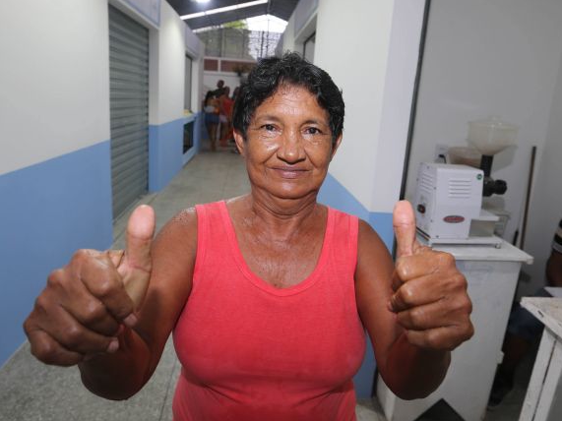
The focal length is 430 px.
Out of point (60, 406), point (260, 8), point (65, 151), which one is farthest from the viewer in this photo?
point (260, 8)

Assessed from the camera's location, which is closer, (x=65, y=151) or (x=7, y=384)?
(x=7, y=384)

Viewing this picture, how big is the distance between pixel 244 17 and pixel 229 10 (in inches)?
61.5

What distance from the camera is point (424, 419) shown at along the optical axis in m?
2.38

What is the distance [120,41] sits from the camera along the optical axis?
486 cm

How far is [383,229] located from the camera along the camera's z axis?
2.27m

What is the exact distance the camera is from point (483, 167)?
2488 millimetres

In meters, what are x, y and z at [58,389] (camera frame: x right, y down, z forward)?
(-1.24, 0.99, 2.30)

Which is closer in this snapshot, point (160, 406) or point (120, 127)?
point (160, 406)

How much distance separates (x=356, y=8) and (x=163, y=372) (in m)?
2.58

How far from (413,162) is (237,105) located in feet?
6.10

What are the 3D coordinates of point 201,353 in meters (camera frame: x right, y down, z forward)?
(-0.18, 0.33, 0.97)

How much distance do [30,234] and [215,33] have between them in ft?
46.8

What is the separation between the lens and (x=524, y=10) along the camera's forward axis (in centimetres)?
268

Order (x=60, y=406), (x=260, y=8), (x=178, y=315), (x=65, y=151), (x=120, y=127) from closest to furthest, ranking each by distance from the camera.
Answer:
(x=178, y=315), (x=60, y=406), (x=65, y=151), (x=120, y=127), (x=260, y=8)

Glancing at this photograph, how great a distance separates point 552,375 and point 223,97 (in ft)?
34.4

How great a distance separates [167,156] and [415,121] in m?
5.28

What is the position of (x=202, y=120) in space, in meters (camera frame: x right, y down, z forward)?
(-2.25, -2.55, 12.05)

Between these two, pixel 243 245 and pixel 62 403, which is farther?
pixel 62 403

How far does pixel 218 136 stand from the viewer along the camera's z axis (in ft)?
40.3

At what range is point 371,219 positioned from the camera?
2.27 m

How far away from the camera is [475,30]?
263 cm

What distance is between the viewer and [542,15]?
2.74 m
